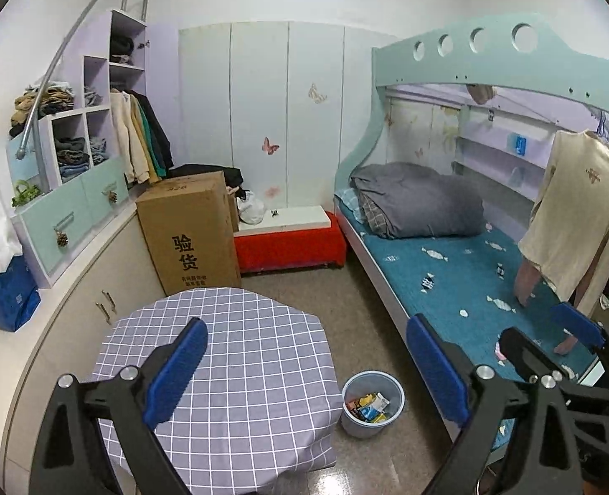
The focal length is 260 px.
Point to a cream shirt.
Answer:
(574, 210)

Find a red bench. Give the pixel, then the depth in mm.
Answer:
(288, 245), 1774 mm

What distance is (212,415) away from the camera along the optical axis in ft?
1.282

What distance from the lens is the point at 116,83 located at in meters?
1.100

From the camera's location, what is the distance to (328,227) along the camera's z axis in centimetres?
178.3

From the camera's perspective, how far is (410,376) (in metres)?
1.137

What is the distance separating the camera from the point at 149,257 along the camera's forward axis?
1.268m

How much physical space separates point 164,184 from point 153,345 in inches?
40.26

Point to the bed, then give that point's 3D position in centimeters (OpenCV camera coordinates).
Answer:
[463,285], at (79.5, 19.1, 110.4)

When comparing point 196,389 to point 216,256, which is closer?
point 196,389

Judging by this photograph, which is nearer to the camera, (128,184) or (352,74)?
(128,184)

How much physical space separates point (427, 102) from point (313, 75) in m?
0.963

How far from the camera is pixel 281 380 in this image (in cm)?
46.8

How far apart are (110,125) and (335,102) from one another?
1.493 metres

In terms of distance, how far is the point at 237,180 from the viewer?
1.675 metres

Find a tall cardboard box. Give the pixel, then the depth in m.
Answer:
(190, 235), 1.236 m

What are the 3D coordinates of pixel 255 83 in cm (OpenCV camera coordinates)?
(-34.2, -113.7, 149.7)

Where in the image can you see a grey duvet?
[416,206]

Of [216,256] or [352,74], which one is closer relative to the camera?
[216,256]

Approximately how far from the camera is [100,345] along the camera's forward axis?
0.700m

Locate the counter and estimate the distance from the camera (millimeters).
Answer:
[237, 344], 547 millimeters

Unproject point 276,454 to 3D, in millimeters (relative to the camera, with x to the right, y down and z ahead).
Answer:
(-48, 354, 332)

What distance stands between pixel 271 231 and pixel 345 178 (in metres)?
0.727
